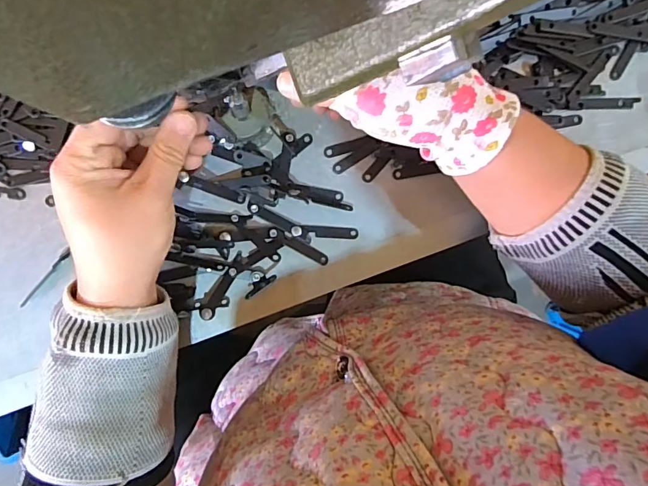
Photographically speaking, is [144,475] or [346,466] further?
[144,475]

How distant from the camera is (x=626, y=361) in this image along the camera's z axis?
0.27 m

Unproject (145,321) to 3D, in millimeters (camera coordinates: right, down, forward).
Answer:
(-107, 47, 262)

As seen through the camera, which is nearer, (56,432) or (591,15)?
(56,432)

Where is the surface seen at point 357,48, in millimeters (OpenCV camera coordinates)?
(11, -68, 159)

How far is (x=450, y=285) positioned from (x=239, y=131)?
0.29 m

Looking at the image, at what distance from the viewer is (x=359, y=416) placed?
0.26 m

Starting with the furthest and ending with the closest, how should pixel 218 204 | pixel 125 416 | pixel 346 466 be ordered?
pixel 218 204 > pixel 125 416 > pixel 346 466

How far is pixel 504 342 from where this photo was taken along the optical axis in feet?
0.93

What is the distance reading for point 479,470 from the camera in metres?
0.22

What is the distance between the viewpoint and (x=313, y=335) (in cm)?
34.4

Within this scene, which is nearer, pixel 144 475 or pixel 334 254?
pixel 144 475

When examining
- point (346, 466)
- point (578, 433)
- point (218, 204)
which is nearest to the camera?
point (578, 433)

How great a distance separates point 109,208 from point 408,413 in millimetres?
202

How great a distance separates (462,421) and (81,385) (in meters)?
0.21

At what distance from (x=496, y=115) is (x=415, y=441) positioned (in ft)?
0.59

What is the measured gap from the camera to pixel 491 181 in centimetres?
27.4

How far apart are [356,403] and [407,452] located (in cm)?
4.4

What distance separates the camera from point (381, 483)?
0.23 m

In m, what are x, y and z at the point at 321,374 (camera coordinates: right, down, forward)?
(-0.002, 0.093, 0.320)

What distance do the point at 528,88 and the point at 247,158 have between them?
224 millimetres

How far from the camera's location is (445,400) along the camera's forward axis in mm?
252

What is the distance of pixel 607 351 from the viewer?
0.936 feet
